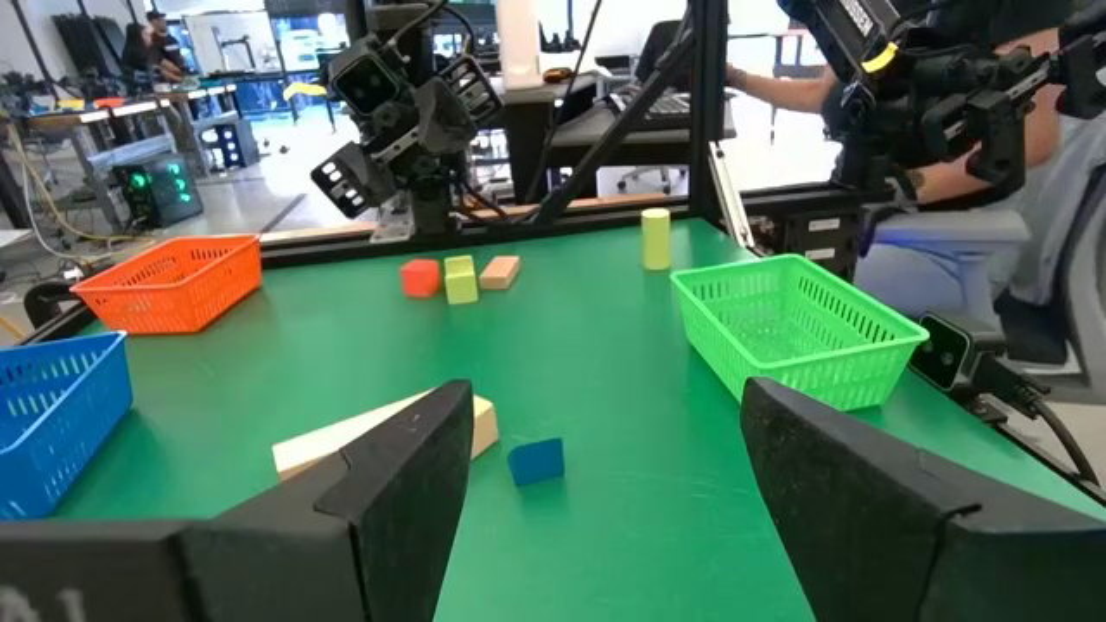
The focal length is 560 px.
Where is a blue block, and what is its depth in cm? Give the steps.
Position in the image: (536, 460)
Edge pixels: (509, 468), (562, 456)
Span in pixels = √((562 - 509)² + (468 - 456)²) = 54 px
Real span ≈ 3.1 cm
Distance from the camera = focal length · real span / span in pixels = 560 · 3.1 / 54 = 32.1 cm
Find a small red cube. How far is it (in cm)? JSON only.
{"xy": [420, 273], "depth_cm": 57.8}
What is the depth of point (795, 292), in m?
0.46
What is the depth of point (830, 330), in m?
0.41
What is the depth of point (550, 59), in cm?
126.6
